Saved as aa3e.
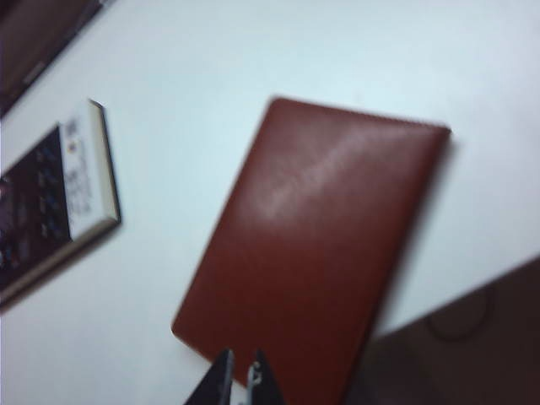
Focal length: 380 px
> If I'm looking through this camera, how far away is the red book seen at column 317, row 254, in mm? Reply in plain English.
It's about 266mm away.
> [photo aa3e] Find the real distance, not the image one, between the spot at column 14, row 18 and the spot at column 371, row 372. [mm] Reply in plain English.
It's about 710mm.
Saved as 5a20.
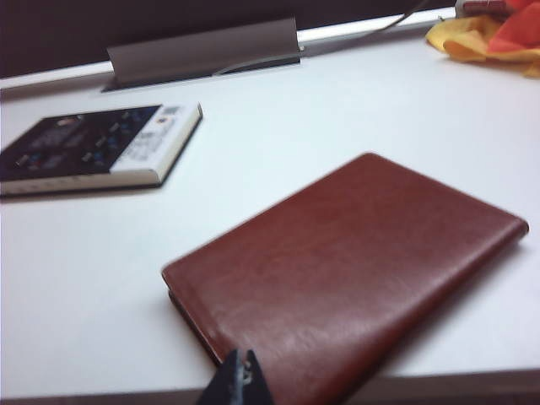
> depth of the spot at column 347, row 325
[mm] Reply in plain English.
About 218mm from the camera.
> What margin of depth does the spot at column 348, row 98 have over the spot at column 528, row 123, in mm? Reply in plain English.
About 121mm further away.
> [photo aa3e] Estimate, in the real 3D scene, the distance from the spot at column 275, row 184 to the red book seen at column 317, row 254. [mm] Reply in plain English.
About 66mm, straight-line.
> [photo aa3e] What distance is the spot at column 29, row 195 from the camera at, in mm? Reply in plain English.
About 482mm from the camera.
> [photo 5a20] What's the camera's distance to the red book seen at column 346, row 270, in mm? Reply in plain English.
I'd say 250mm.
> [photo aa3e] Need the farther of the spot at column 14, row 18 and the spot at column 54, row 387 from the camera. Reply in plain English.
The spot at column 14, row 18 is the farther one.
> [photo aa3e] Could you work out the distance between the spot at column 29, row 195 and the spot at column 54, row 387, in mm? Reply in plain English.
About 231mm apart.
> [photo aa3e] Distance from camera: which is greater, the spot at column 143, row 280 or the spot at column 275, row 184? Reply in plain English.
The spot at column 143, row 280, I'd say.
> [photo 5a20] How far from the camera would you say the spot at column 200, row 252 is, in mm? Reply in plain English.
About 284mm from the camera.
